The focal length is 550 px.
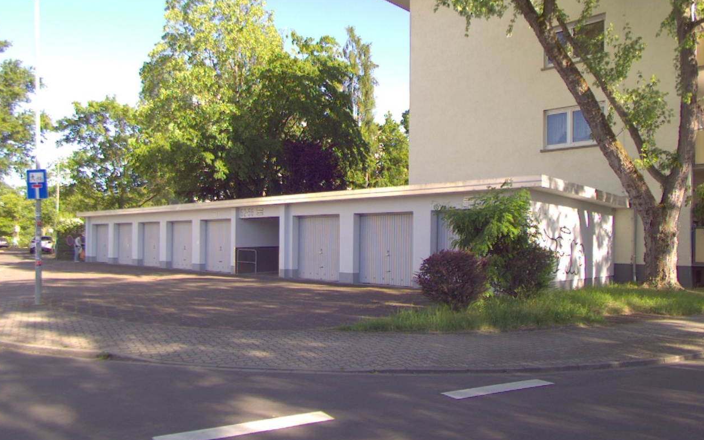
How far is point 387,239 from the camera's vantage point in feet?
54.7

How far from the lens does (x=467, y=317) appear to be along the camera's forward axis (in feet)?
30.2

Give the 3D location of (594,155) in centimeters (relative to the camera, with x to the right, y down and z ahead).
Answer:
(791, -201, 1822)

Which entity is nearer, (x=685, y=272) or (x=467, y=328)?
(x=467, y=328)

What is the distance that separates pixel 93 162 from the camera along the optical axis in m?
57.4

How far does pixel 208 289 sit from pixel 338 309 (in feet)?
17.1

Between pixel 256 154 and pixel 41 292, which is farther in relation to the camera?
pixel 256 154

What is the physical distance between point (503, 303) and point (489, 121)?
11798mm

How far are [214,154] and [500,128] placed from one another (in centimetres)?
1536

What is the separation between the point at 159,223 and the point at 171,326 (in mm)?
18302

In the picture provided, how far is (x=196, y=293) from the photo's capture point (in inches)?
530

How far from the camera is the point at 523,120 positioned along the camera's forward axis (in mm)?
19929

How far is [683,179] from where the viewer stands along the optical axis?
16462 mm

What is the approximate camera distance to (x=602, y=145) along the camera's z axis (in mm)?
14784

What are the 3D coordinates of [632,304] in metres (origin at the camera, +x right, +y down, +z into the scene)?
(6.33, 1.84, 12.55)

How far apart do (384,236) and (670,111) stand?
9.25 metres

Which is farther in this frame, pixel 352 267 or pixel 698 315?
pixel 352 267

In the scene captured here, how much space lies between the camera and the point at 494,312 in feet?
31.3

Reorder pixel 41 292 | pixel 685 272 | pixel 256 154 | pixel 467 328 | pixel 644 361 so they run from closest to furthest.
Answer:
pixel 644 361 < pixel 467 328 < pixel 41 292 < pixel 685 272 < pixel 256 154

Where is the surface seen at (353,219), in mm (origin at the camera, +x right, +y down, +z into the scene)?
(57, -10, 17454)

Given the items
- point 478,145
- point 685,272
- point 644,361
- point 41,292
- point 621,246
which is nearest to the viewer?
point 644,361

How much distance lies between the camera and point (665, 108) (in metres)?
14.7

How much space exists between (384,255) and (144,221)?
15.8 metres
